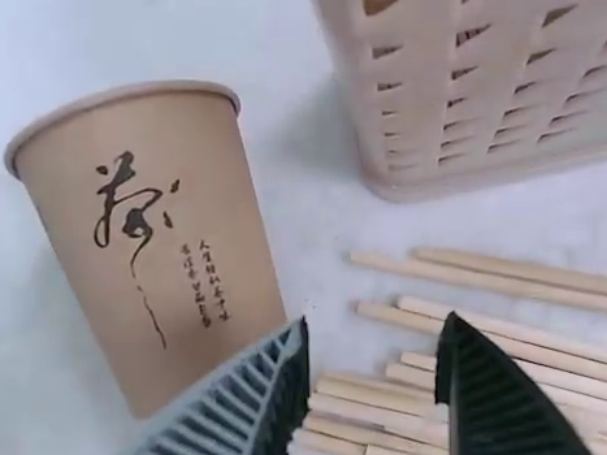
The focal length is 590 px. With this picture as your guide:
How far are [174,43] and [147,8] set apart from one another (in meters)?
0.02

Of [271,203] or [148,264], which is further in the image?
[271,203]

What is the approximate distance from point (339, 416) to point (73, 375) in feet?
0.33

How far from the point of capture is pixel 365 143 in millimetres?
171

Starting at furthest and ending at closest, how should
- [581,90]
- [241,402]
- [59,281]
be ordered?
1. [59,281]
2. [581,90]
3. [241,402]

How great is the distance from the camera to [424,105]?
0.13m

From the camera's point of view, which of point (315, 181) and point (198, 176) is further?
point (315, 181)

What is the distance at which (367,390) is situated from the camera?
20.4 cm

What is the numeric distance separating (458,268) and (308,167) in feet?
0.22

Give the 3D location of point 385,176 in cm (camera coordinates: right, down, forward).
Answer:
(2.8, -1.7, 19.7)

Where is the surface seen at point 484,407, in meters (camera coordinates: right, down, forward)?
(0.031, 0.030, 0.098)

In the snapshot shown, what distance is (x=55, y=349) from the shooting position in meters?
0.23

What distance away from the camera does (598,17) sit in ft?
0.34

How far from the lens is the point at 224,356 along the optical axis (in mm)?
161

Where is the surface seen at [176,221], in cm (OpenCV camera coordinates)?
(-3.4, -0.2, 15.9)

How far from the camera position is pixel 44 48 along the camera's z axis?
25.3cm

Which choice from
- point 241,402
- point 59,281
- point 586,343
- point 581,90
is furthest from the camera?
point 59,281

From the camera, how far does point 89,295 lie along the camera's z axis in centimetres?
16.5

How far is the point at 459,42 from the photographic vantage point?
0.11 m

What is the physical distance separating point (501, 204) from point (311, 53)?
93mm

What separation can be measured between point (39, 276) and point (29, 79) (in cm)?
8.2

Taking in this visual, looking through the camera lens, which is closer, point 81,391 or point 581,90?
point 581,90
